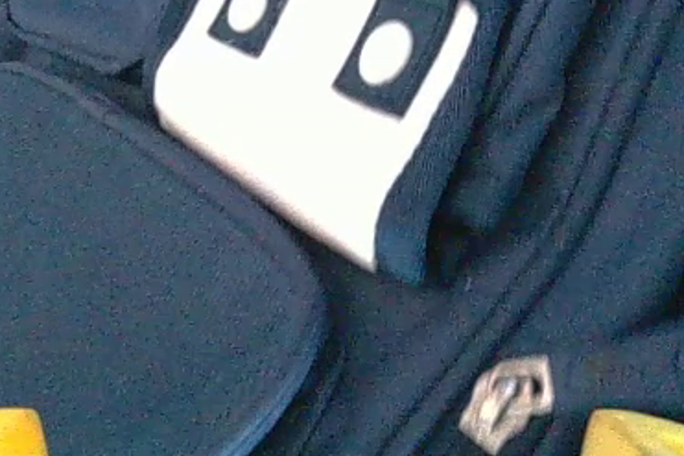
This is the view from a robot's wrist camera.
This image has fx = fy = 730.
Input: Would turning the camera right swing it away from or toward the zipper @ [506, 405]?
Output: Toward.
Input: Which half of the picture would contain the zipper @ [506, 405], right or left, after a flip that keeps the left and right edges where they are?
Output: Right.
